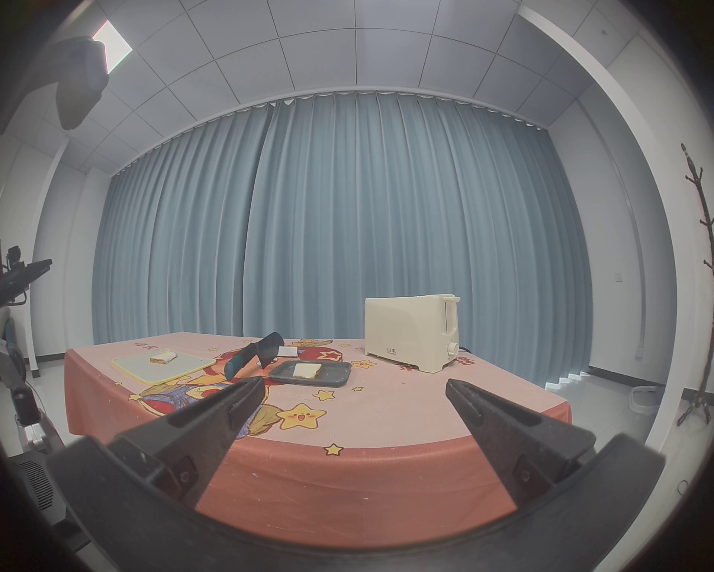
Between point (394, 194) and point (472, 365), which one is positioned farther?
point (394, 194)

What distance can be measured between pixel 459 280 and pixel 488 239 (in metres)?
0.405

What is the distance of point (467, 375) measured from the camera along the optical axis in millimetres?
334

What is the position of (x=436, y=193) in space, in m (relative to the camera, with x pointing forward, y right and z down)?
(1.296, 0.586, -0.683)

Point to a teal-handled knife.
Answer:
(251, 355)

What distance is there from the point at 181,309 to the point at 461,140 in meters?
2.792

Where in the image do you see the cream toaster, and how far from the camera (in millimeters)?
(412,330), 402 millimeters

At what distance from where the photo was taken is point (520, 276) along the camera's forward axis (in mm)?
1236

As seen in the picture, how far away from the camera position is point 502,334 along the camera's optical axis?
4.036 feet

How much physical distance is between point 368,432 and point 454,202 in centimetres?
153.5

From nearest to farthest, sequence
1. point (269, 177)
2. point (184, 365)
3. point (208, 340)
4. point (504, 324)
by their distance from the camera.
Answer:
point (184, 365), point (208, 340), point (504, 324), point (269, 177)

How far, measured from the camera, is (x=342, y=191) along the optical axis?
1315mm

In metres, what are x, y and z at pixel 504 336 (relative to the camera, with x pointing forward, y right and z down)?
(1.229, 1.110, 0.373)

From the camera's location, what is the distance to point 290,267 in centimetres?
130.5

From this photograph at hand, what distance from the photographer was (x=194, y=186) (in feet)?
4.394

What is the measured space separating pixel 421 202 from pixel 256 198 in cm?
122.2

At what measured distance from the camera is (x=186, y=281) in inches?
51.30

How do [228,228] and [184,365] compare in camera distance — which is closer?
[184,365]

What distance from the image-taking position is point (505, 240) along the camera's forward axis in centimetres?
125.8

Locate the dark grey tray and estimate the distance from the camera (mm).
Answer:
(331, 376), 364 mm
